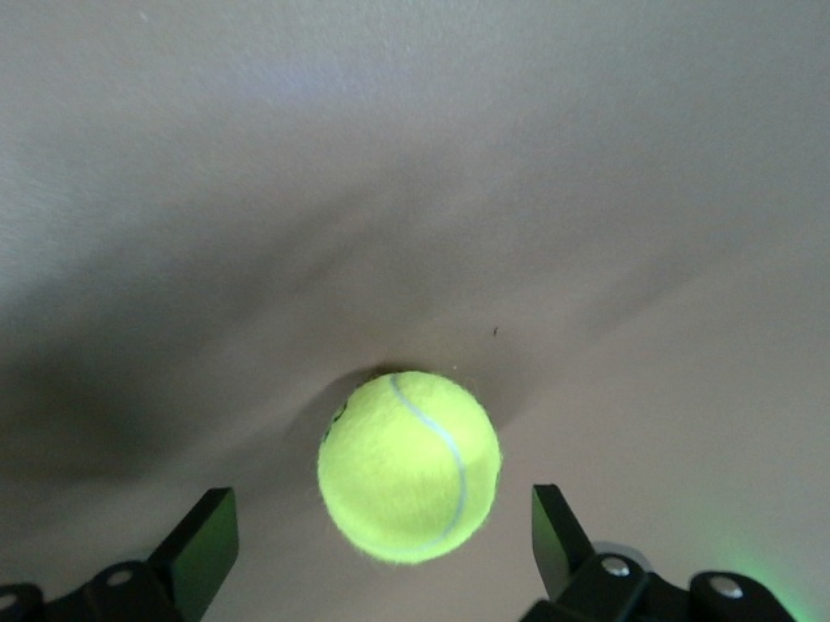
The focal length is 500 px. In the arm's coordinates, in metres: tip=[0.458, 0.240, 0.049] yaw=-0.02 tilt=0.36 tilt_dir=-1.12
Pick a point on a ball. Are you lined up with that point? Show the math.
Ball: pixel (410, 454)
Where the gripper would land: (385, 495)
Gap right in the picture: about 0.010 m
Gap up in the picture: about 0.012 m
Picture right, in the arm's axes = (cos(yaw), sin(yaw)) = (cos(-0.02), sin(-0.02)) = (1.000, -0.020)
Picture up, in the arm's axes = (-sin(yaw), cos(yaw)) = (0.020, 1.000)
Move = gap right * picture right + gap up * picture up = 0.010 * (1.000, -0.020) + 0.012 * (0.020, 1.000) = (0.010, 0.012) m
Target = tip + move = (0.458, 0.240) + (0.010, 0.012) = (0.468, 0.252) m
Length of the move = sqrt(0.010^2 + 0.012^2) = 0.016 m
Lined up (within 0.02 m)? 0.016 < 0.02, so yes
